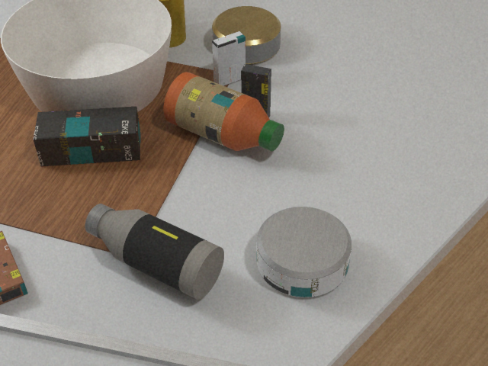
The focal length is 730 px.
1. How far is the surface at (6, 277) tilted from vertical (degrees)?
90
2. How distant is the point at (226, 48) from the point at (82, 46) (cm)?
20
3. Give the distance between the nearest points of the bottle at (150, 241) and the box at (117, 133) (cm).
9
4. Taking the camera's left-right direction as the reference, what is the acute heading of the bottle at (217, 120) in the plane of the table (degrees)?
33
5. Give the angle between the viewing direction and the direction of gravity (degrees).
45
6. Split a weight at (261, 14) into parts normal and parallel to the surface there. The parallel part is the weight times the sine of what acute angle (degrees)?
0
